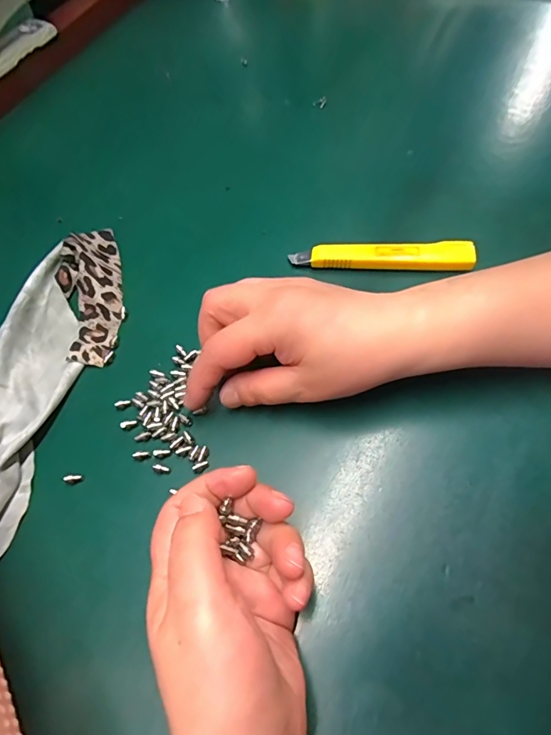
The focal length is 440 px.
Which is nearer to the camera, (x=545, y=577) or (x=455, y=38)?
(x=545, y=577)

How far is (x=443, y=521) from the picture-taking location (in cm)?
22.8

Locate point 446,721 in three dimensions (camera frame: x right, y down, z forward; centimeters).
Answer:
(7.6, 15.8, 18.0)

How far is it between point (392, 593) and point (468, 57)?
0.645m

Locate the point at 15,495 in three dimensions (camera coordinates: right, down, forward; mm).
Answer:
(-157, 80, 262)

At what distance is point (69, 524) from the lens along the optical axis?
24.9 centimetres

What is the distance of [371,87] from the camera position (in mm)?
669

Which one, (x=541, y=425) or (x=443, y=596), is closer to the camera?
(x=443, y=596)

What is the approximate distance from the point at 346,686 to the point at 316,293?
196 mm

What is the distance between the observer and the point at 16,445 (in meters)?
0.263

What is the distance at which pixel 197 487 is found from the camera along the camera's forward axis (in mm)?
204

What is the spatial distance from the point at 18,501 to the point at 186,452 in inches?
4.14

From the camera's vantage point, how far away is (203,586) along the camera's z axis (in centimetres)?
15.7

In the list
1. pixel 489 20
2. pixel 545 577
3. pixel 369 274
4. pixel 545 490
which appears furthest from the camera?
pixel 489 20

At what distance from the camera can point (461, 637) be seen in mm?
198

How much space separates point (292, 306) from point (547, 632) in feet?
0.654

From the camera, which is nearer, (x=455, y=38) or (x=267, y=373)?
(x=267, y=373)

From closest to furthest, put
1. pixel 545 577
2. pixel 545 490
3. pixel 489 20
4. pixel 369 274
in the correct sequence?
pixel 545 577 < pixel 545 490 < pixel 369 274 < pixel 489 20

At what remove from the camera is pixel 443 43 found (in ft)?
1.935

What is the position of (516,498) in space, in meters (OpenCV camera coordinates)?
(0.130, 0.072, 0.231)

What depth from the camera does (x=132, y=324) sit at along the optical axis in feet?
1.061

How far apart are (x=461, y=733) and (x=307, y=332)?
0.646 feet

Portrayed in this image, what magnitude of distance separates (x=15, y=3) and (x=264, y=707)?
2.129 feet
